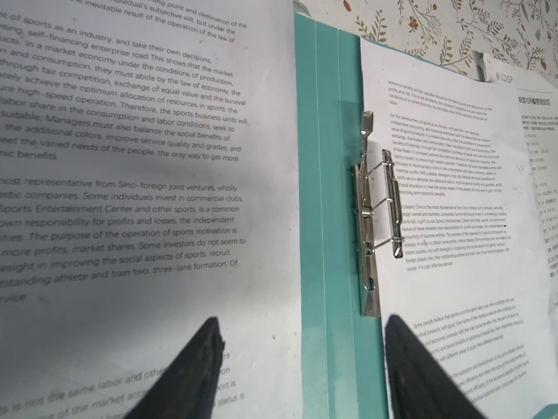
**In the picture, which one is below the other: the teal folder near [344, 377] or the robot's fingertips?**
the teal folder near [344, 377]

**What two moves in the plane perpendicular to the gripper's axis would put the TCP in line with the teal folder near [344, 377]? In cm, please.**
2.7 centimeters right, 9.1 centimeters down

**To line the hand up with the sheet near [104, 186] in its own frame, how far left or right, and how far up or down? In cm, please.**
9.2 centimeters left, 2.5 centimeters up

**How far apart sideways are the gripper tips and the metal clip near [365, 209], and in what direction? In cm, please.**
4.6 centimeters right

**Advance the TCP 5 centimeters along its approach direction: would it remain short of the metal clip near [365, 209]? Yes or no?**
yes

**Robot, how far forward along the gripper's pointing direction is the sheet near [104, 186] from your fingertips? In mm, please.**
54 millimeters

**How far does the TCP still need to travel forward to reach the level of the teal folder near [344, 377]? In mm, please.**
37 millimeters

